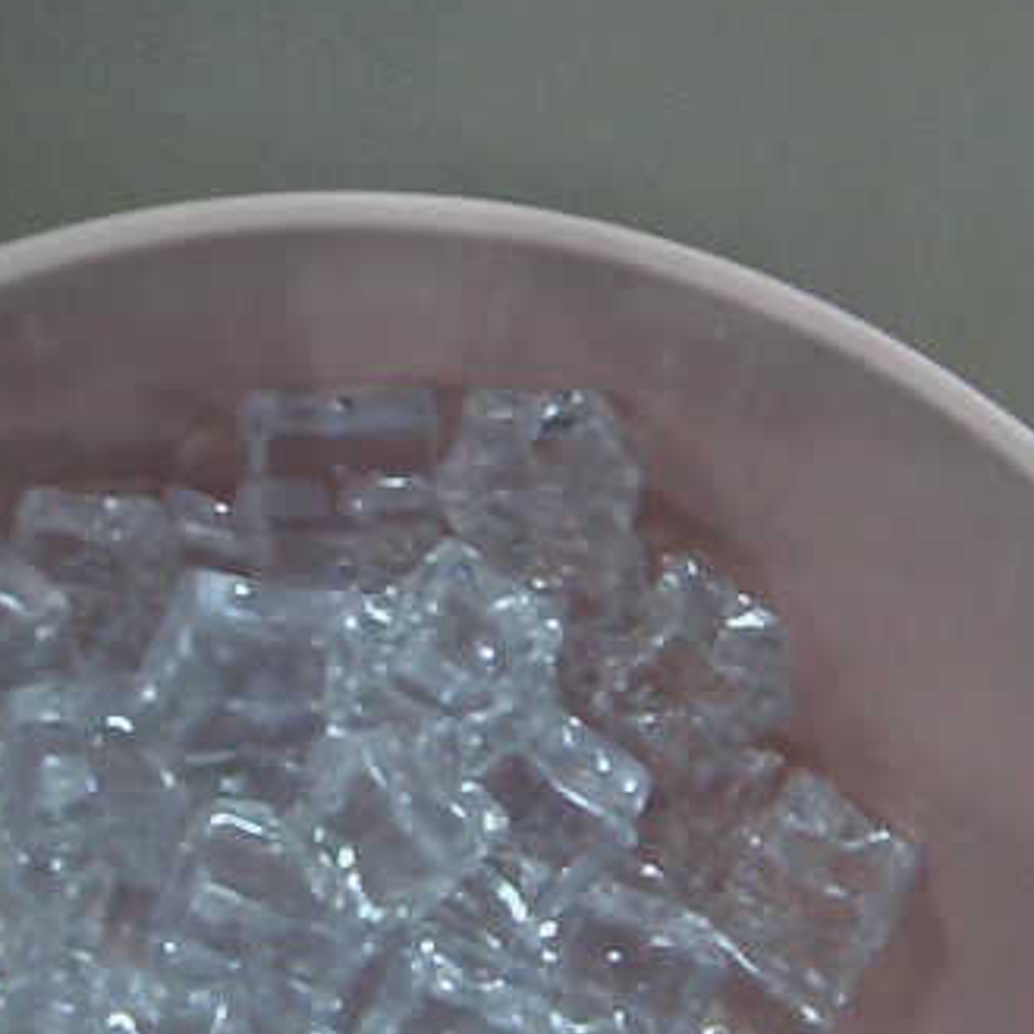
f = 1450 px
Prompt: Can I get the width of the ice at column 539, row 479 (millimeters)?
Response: ~24mm

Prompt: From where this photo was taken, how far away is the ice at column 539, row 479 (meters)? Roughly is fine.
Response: ~0.17m

